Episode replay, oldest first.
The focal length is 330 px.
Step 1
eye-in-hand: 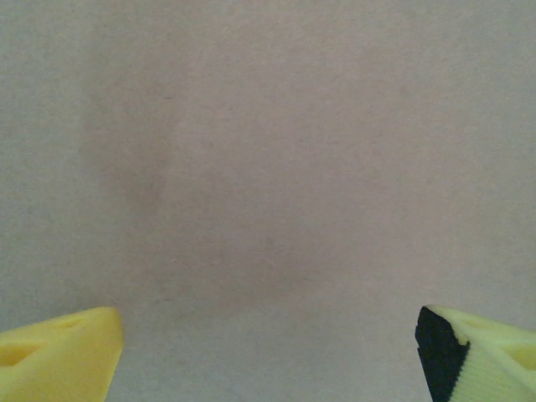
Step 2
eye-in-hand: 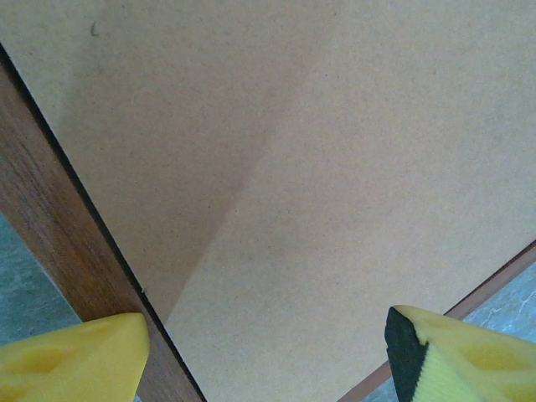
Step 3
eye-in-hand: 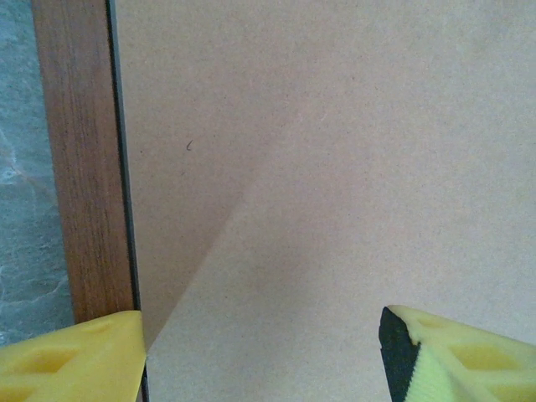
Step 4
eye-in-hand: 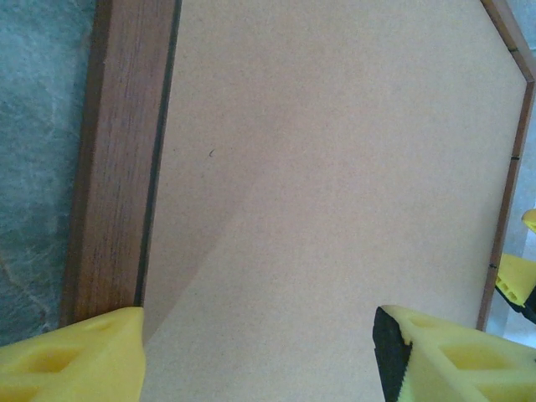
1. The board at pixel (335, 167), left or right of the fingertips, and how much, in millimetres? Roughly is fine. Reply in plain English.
Should be 33 millimetres right.
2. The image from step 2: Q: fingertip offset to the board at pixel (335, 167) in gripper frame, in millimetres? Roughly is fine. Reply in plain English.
22 millimetres right, 34 millimetres up and 36 millimetres forward in the hand's frame.
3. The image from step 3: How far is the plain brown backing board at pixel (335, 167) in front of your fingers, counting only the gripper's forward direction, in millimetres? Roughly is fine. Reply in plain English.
I'd say 43 millimetres.
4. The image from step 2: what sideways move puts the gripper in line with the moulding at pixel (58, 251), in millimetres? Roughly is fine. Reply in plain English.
Approximately 50 millimetres left.
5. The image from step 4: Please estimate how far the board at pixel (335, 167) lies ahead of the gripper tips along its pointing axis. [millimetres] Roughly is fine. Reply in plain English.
About 85 millimetres.
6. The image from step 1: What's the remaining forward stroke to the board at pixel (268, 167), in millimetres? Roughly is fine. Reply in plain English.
43 millimetres forward.
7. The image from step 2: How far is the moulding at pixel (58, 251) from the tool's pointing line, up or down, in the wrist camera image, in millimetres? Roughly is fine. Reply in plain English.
A correction of 28 millimetres up.
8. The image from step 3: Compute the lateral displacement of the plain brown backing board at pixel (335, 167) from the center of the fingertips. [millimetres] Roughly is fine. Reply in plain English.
Something like 24 millimetres right.
